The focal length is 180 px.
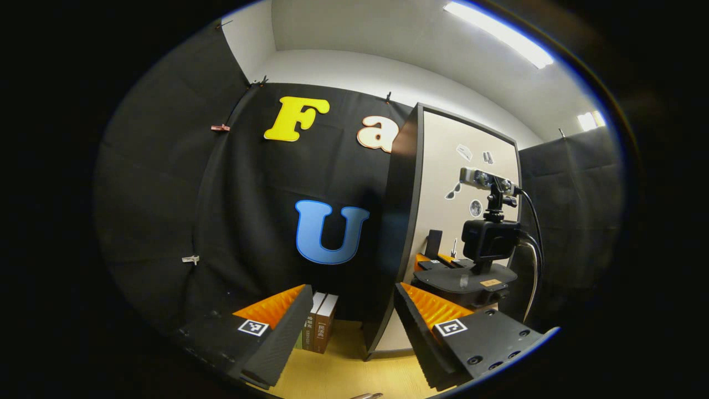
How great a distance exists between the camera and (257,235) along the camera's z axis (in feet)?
2.296

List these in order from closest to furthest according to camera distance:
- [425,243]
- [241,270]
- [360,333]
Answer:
[425,243] < [360,333] < [241,270]

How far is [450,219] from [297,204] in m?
0.609

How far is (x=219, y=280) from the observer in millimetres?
633

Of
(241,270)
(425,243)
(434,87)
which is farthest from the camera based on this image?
(434,87)

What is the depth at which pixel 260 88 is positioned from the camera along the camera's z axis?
72.9cm

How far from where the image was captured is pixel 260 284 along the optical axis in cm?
68.9

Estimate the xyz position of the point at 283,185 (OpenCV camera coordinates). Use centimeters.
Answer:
(-30.7, -8.7, 74.1)

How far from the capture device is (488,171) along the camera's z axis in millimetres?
374

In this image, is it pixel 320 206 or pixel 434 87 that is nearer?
pixel 320 206

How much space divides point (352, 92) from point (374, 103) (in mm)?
158

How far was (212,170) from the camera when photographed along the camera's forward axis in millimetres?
647

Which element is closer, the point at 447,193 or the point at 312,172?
the point at 447,193

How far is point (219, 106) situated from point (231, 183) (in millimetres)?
473

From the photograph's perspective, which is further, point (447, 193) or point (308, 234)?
point (308, 234)

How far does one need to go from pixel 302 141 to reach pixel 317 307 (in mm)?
774

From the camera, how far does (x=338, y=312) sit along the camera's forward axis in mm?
741

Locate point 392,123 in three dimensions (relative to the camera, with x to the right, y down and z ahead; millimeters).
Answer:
(224, -506, 887)

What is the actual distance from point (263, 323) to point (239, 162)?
32.72 inches

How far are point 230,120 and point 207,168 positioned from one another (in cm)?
30.9

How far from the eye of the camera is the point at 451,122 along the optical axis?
0.390 metres

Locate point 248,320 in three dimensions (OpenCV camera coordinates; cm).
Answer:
(-6.1, 7.8, 6.8)

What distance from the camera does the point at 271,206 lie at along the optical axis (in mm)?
723
